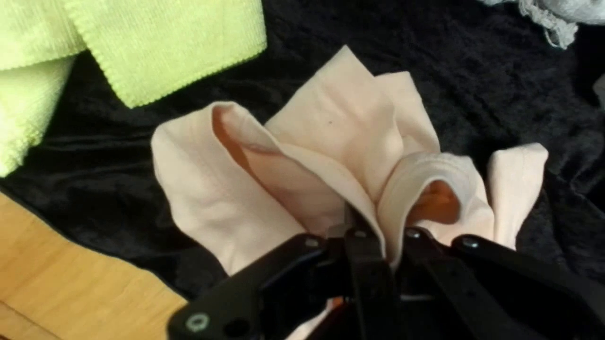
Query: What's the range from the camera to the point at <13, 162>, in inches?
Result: 7.6 inches.
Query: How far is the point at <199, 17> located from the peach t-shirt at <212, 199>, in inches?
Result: 3.6 inches.
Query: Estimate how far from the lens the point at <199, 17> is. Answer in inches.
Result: 6.8 inches.
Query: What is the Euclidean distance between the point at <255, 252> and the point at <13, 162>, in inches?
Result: 5.9 inches.
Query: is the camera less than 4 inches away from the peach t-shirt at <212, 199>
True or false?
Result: False.
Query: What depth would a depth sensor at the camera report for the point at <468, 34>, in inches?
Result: 8.1 inches.
